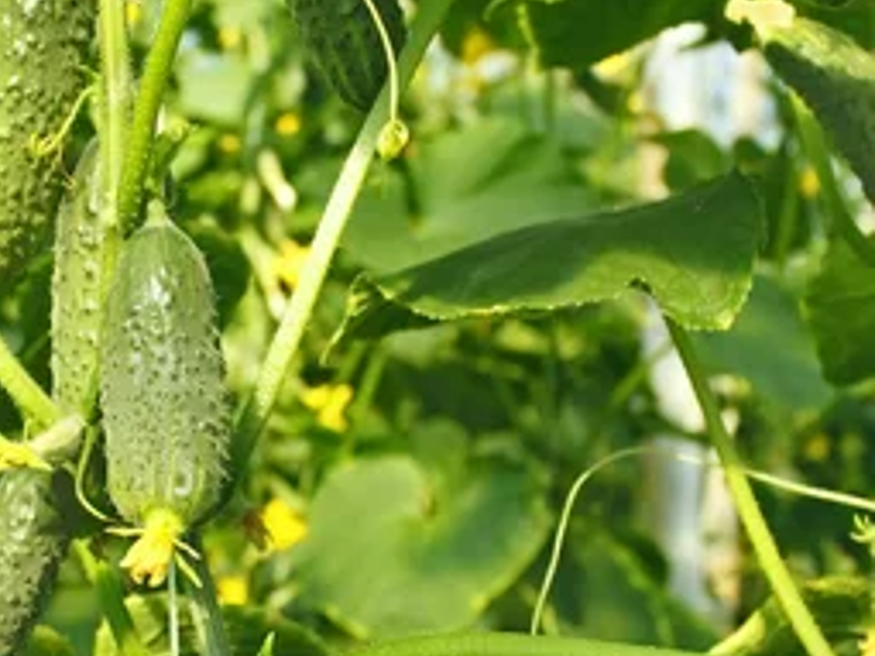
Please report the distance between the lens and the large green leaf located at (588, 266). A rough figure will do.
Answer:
Close to 42 inches.
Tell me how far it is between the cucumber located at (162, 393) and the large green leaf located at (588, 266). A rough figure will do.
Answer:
Best guess: 7 inches.
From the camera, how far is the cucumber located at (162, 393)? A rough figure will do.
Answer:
The depth is 37 inches.
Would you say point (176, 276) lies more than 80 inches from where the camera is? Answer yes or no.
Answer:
no
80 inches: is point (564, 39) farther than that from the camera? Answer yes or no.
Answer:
no
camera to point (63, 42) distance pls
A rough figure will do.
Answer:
That's 40 inches.
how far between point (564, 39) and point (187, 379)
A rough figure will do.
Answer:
About 17 inches apart.
